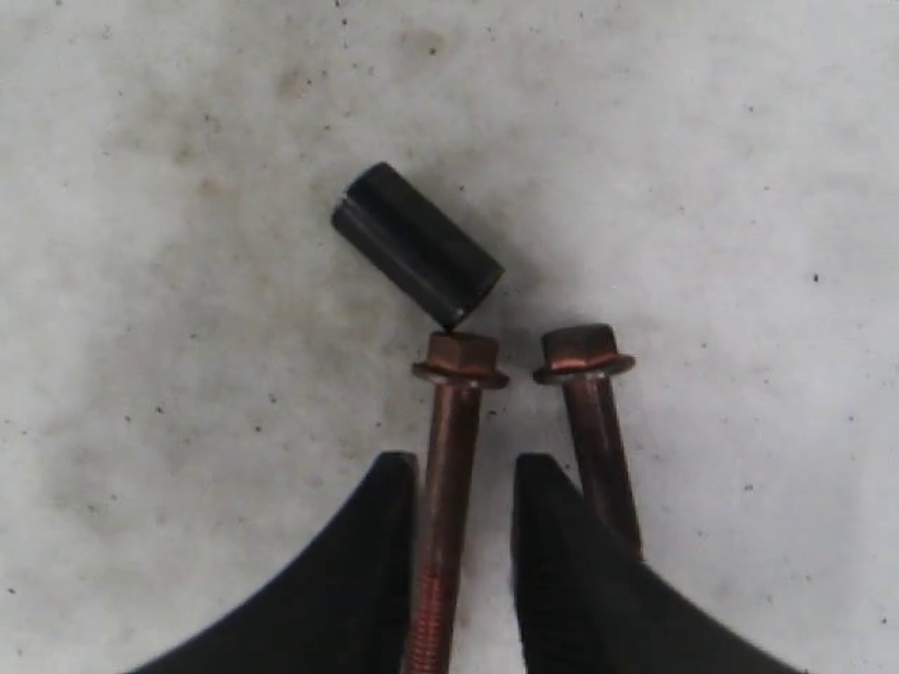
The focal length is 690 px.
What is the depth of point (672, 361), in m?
0.148
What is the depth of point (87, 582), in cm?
15.6
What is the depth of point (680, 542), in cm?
14.7
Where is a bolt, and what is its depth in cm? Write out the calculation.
Location: (460, 364)
Endpoints: (453, 629), (461, 333)
Size in pixels = √((461 - 453)² + (629 - 333)²) = 296 px
Physical size ≈ 6.2 cm
Depth = focal length × physical size / size in pixels = 690 × 6.2 / 296 = 14.5 cm
